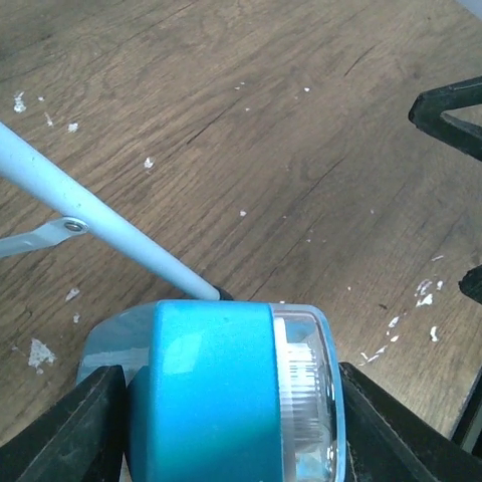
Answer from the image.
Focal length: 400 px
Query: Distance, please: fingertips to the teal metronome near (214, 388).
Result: 2.5 cm
